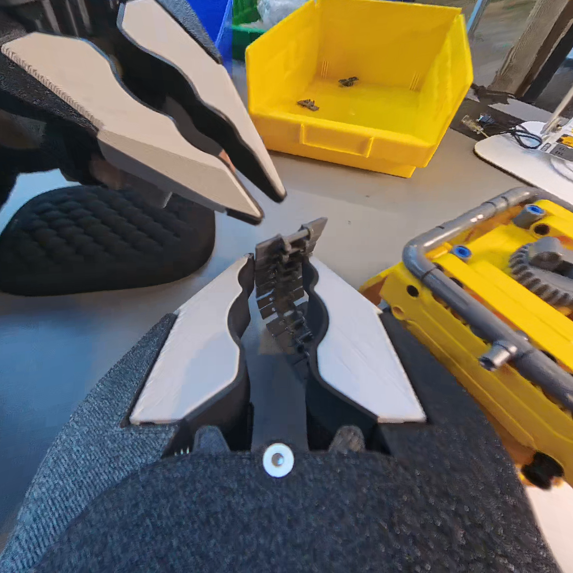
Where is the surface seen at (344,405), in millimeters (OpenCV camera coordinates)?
(14, 29, 68)

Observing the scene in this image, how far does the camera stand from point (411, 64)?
0.442 metres

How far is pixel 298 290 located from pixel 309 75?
463mm

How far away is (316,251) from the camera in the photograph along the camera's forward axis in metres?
0.257

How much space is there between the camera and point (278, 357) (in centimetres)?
19.8

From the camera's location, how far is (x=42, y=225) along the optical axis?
0.778ft

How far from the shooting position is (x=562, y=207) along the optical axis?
0.395 ft

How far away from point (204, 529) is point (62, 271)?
240mm

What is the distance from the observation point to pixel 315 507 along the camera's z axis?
0.046m

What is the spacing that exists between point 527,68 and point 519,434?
272.9 cm

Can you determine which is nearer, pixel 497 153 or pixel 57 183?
pixel 57 183

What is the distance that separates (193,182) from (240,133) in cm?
3.1

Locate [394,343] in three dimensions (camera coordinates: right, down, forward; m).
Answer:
(0.032, 0.017, 0.083)

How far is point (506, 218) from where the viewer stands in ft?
0.429

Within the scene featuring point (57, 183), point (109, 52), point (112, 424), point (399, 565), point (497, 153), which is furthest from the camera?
point (497, 153)

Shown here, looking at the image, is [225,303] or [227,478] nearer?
[227,478]

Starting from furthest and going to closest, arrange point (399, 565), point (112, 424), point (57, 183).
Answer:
1. point (57, 183)
2. point (112, 424)
3. point (399, 565)

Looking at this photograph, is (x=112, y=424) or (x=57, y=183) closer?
(x=112, y=424)

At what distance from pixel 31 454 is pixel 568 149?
60.5cm

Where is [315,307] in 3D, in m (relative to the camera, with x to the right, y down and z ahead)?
(0.011, 0.008, 0.105)

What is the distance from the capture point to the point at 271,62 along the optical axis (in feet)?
1.052

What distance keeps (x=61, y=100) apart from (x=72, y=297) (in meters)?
0.177

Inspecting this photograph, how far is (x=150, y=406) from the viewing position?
0.211ft
